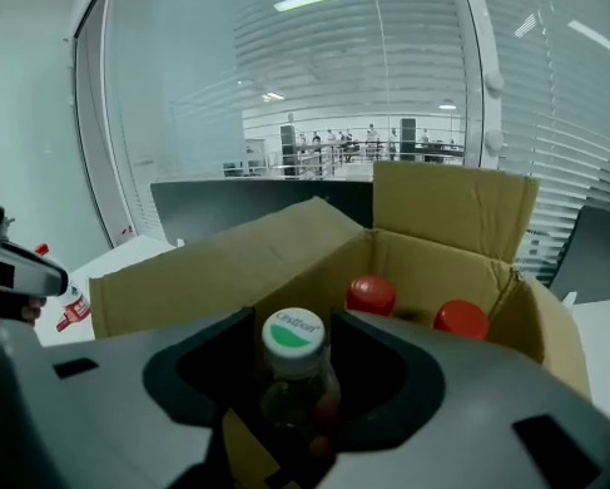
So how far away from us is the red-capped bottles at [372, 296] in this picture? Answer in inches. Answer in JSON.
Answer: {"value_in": 4.7}
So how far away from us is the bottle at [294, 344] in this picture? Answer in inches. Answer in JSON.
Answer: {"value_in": 3.5}
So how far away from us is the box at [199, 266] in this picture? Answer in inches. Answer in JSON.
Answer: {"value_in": 6.1}
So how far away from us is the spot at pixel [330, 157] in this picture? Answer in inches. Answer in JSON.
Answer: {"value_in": 13.9}
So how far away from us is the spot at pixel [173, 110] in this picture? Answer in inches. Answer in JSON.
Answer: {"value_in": 16.2}
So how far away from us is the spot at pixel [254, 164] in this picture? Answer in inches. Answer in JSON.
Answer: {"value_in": 16.9}
